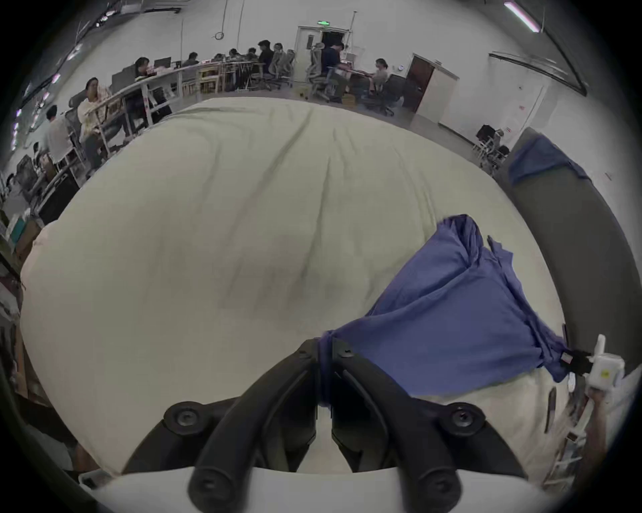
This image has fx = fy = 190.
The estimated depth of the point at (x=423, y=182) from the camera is 0.473 meters.
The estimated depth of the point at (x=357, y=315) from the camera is 0.235 meters.
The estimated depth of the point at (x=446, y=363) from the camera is 0.213 meters.
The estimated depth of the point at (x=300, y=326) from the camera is 0.215 meters.
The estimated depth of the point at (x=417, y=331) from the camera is 0.217 meters.
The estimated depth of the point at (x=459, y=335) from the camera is 0.237 meters.
